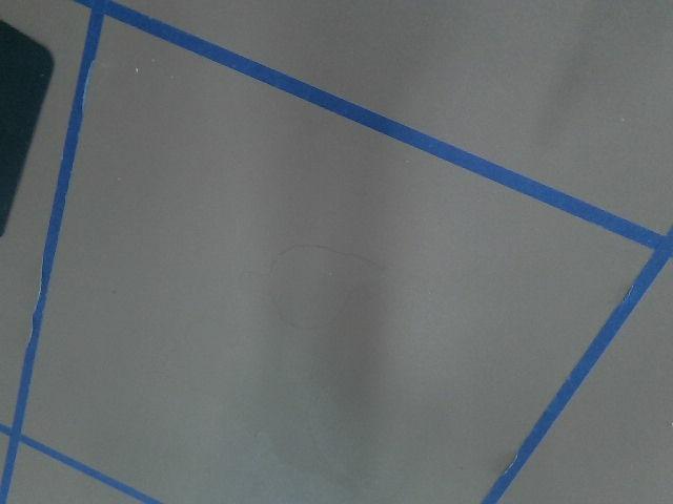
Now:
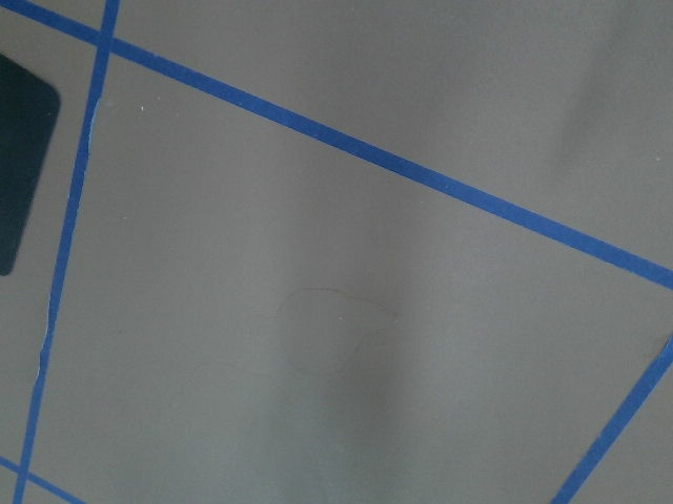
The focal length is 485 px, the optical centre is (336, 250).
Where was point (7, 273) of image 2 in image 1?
[1, 235]
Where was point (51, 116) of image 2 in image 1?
[44, 77]
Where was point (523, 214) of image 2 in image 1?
[500, 172]
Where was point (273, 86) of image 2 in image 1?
[266, 49]
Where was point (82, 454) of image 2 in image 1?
[75, 414]
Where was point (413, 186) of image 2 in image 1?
[399, 146]
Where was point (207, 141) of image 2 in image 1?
[201, 102]
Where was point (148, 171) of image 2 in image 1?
[143, 132]
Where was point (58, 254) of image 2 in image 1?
[51, 216]
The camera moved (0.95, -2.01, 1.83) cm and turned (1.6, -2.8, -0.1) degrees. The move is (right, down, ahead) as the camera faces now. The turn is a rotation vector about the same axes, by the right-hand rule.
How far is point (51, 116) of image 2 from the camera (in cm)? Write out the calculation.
In image 1: (44, 77)
Lens distortion: small
With the camera's turn undone = (44, 77) rotated by (-1.6, 2.8, 0.1) degrees = (78, 96)
Parallax in x = 78 - 51 = 27 px
Pixels from centre = 78 - 336 = -258 px
Depth = (focal length * move right - pixels from centre * move ahead) / parallax = (485 * 0.95 - (-258) * 1.83) / 27 = (460.75 - (-472.14)) / 27 = 932.89 / 27 = 34.6 cm
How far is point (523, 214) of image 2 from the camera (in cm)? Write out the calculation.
In image 1: (500, 172)
Lens distortion: small
With the camera's turn undone = (500, 172) rotated by (-1.6, 2.8, 0.1) degrees = (526, 185)
Parallax in y = 185 - 214 = -29 px
Pixels from centre = 185 - 250 = -65 px
Depth = (focal length * move down - pixels from centre * move ahead) / parallax = (485 * (-2.01) - (-65) * 1.83) / (-29) = (-974.85 - (-118.95)) / (-29) = -855.9 / (-29) = 29.5 cm
